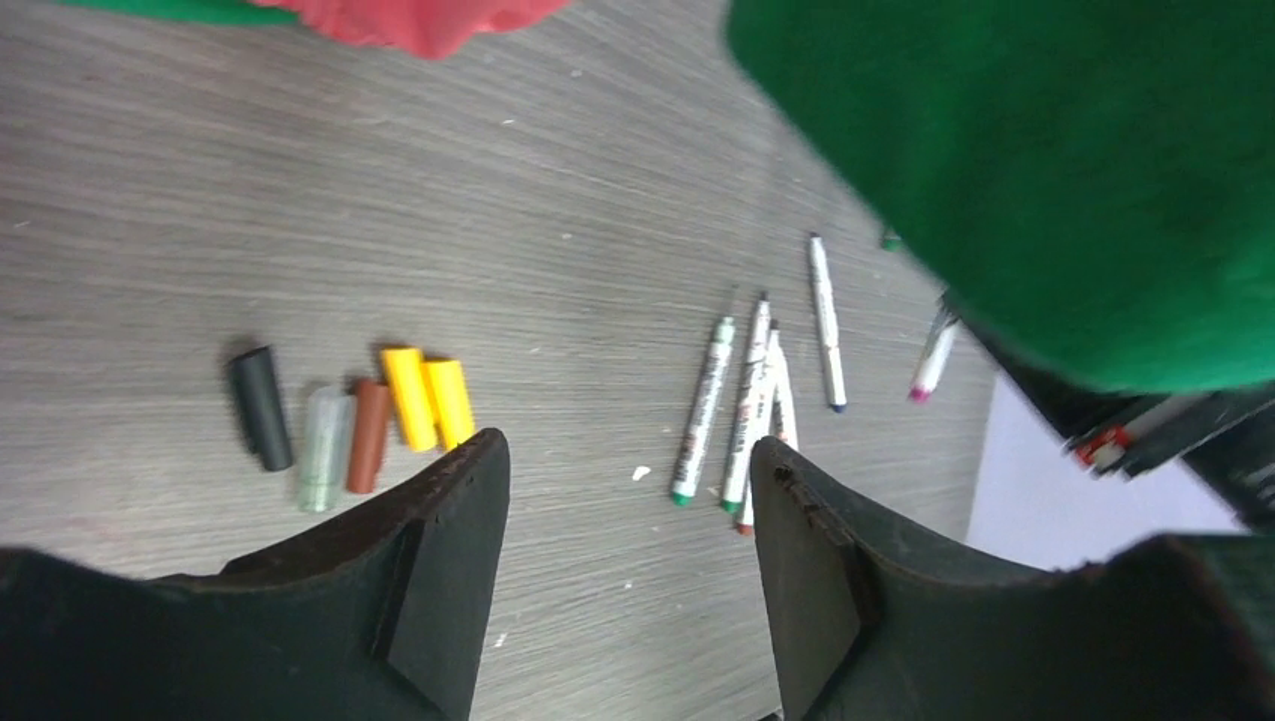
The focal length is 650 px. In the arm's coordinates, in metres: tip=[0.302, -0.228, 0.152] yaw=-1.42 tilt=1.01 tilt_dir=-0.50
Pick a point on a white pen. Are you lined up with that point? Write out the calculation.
White pen: at (826, 308)
Going straight down, the gripper lands at: (393, 380)
Gap right in the picture ≈ 0.293 m
Gap up in the picture ≈ 0.017 m
Picture right, in the arm's axes = (cos(yaw), sin(yaw)) = (cos(-1.42), sin(-1.42)) = (0.150, -0.989)
Picture up, in the arm's axes = (-sin(yaw), cos(yaw)) = (0.989, 0.150)
Move = gap right · picture right + gap up · picture up = 0.293 · (0.150, -0.989) + 0.017 · (0.989, 0.150) = (0.061, -0.287) m
Goal = tip + move = (0.302, -0.228) + (0.061, -0.287) = (0.363, -0.515) m
Length of the move = √(0.061² + (-0.287)²) = 0.293 m
Lined up (within 0.02 m)? 0.293 ≥ 0.02, so no
